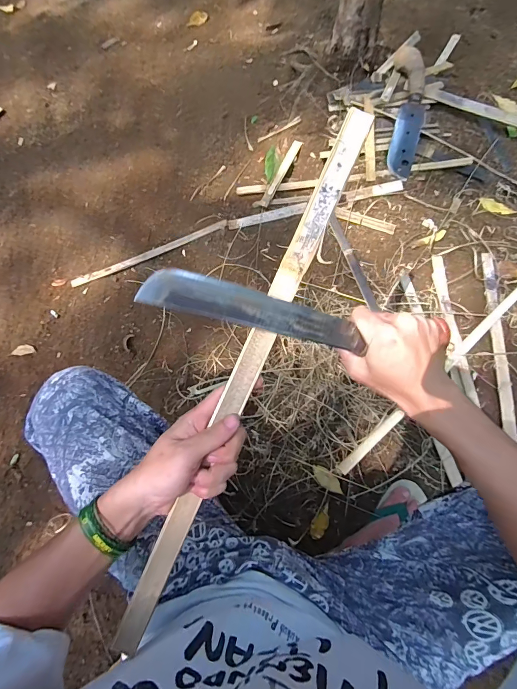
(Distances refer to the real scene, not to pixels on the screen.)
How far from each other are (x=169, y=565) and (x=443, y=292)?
2.879 ft

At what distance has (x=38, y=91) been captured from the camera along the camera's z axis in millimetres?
1421

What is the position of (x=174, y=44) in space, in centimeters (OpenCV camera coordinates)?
(-33.5, -119.8, 144.2)

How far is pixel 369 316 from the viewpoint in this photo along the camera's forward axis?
0.370 m

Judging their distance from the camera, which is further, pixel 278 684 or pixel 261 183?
pixel 261 183

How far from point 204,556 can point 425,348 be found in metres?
0.413

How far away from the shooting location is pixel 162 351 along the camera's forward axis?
0.946 metres

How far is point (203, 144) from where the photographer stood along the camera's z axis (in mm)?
1179

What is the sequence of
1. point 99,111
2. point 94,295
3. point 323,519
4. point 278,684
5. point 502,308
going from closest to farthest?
point 278,684
point 323,519
point 502,308
point 94,295
point 99,111

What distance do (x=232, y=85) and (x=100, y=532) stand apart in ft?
4.701

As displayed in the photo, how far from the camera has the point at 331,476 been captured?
0.795 m

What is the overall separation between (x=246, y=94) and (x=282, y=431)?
113.1cm

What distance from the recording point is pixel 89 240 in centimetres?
110.3

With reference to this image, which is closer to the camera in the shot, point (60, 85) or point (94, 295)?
point (94, 295)

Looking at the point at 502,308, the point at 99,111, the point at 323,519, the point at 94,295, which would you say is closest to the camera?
the point at 323,519

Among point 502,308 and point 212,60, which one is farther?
point 212,60

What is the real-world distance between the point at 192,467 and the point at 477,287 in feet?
3.022

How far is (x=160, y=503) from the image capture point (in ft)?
1.134

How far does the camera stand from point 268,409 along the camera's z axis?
33.23 inches

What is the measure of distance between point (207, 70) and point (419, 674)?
1721mm

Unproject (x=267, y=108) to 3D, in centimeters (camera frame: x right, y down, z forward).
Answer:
(2.8, -76.8, 117.4)

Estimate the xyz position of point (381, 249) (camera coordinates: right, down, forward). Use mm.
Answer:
(333, -257, 977)

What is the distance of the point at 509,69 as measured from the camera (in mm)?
1226
